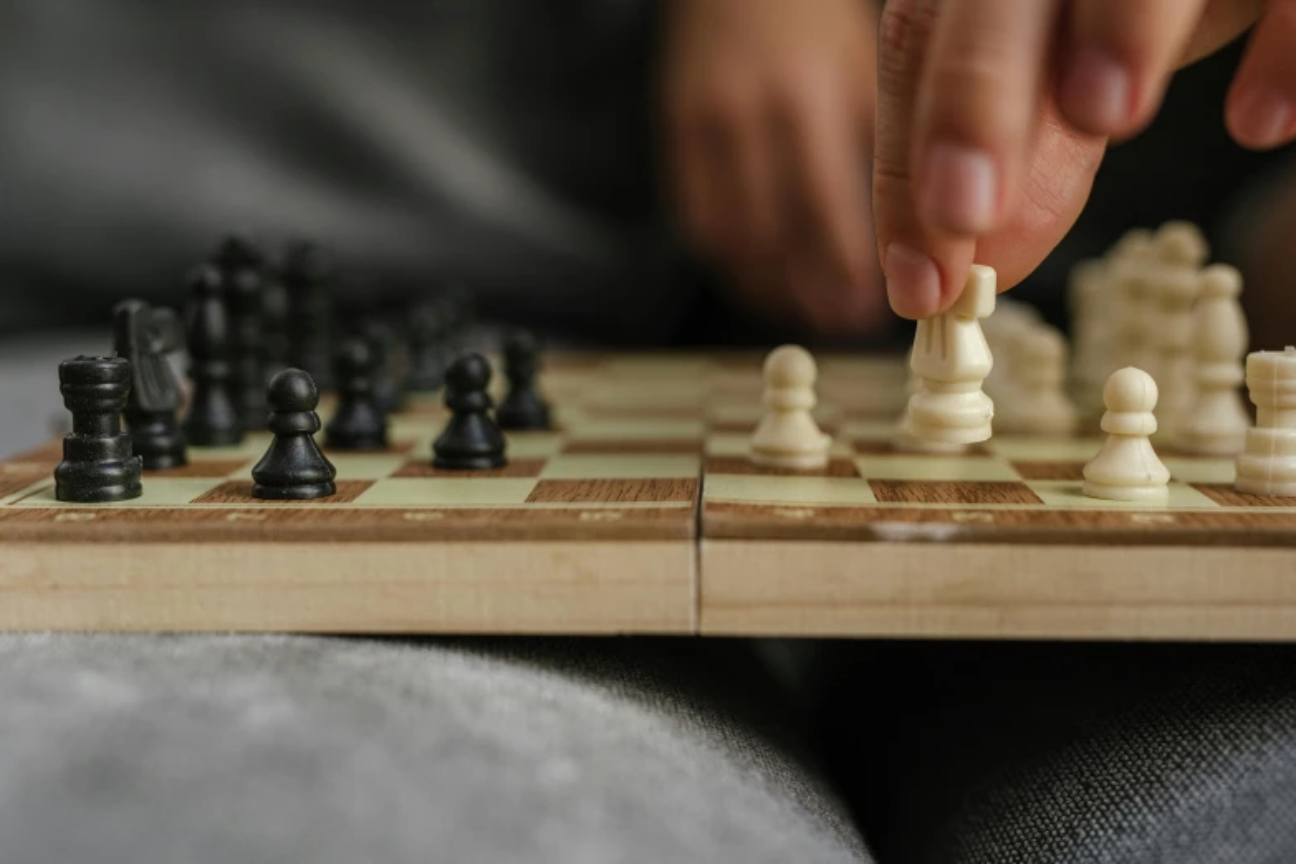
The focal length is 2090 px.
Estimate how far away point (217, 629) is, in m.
0.351
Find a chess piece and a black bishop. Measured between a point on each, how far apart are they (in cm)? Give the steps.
Chess piece: pixel (245, 325), depth ≈ 46.3 cm
Black bishop: pixel (209, 364), depth ≈ 43.5 cm
Difference in the image plane ≈ 1.0 cm
Depth difference = 46.3 - 43.5 = 2.8 cm
Straight-line distance = √(difference in the image plane² + depth difference²) = √(1.0² + 2.8²) = 3.0 cm
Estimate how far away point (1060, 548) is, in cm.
34.6
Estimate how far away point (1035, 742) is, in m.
0.365
